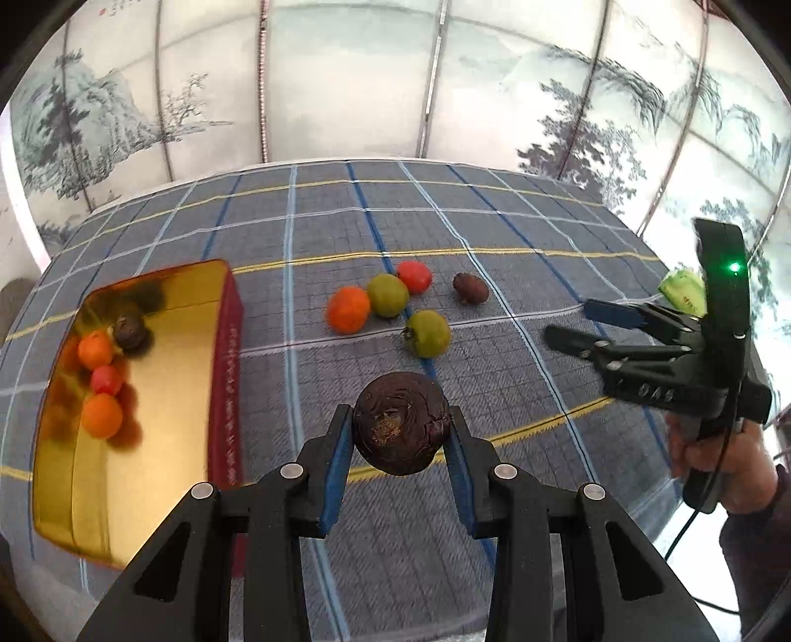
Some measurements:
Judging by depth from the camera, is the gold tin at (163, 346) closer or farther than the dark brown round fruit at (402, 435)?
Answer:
Farther
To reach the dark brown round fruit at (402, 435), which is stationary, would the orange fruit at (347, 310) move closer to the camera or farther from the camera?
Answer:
Closer
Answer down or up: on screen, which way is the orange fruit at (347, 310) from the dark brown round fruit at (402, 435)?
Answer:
Up
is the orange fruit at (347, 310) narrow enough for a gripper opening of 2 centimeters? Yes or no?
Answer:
No
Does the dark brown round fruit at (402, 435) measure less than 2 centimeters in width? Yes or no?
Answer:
No
